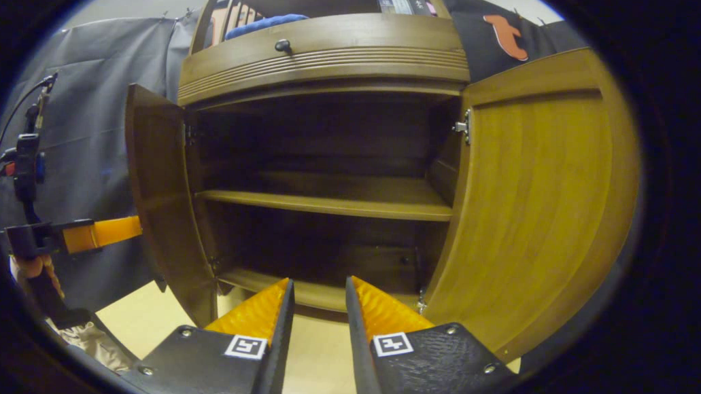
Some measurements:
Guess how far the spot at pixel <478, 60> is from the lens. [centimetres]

roughly 55.0 cm

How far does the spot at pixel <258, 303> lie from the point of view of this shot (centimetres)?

roughly 10.3 cm

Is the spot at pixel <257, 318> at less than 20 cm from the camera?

yes

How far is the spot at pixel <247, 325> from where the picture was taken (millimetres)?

roughly 80 mm

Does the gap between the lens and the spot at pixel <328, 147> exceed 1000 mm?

no

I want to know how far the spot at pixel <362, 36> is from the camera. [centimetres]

roughly 15.9 cm

